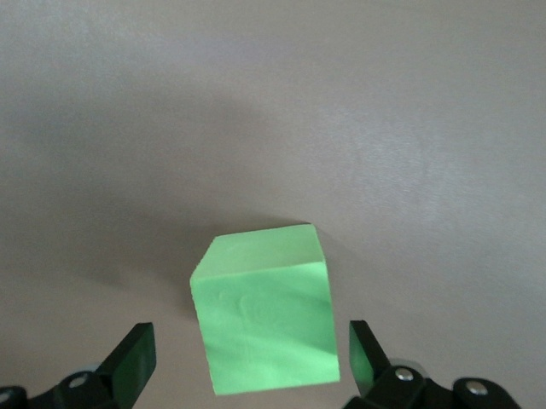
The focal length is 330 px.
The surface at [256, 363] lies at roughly 141 mm from the camera.
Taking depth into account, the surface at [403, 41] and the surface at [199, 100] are 114 mm apart.
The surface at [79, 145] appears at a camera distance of 181 mm.
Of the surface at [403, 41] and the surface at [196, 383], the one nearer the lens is the surface at [403, 41].
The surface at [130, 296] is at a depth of 201 mm.
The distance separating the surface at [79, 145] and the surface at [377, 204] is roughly 171 mm.
